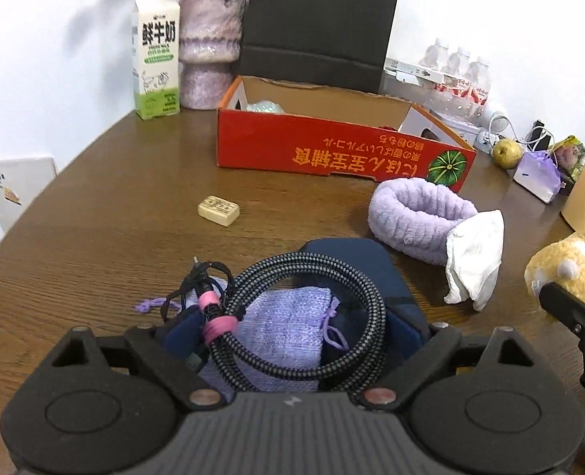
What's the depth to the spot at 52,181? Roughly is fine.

0.28 meters

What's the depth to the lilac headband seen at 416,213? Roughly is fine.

0.22 meters

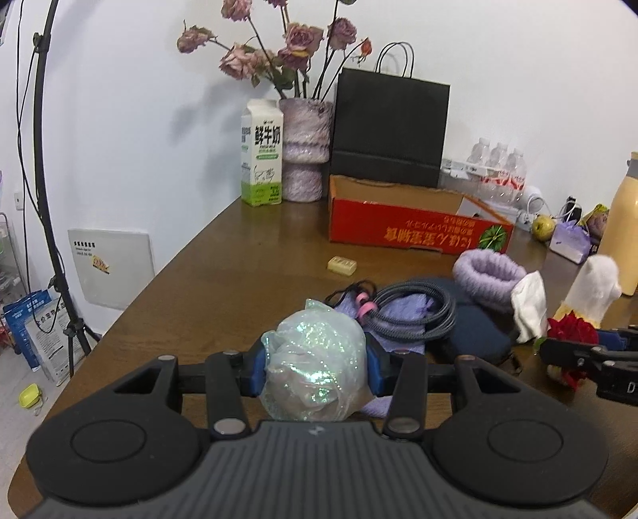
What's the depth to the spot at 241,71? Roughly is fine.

0.45 meters

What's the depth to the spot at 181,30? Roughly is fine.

0.57 meters

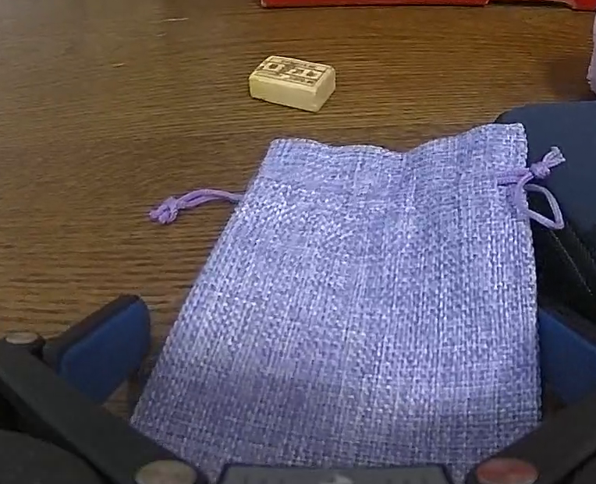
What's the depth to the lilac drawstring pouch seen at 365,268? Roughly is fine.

0.16 meters

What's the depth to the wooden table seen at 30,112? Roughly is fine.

0.25 meters

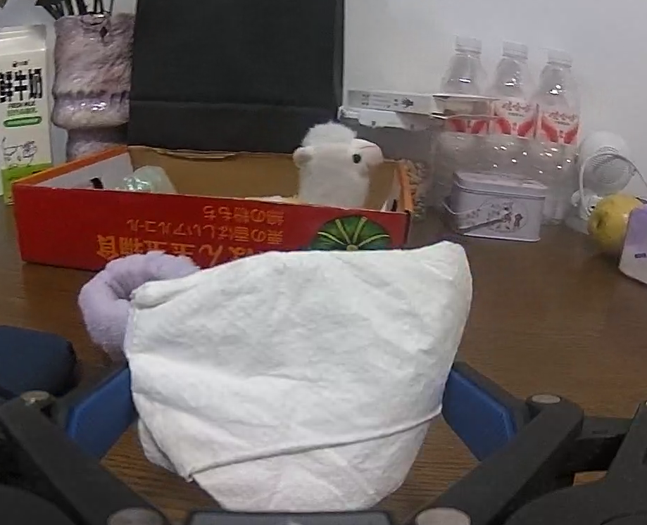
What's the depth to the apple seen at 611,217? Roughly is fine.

0.49 meters

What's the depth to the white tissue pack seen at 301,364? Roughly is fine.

0.13 meters

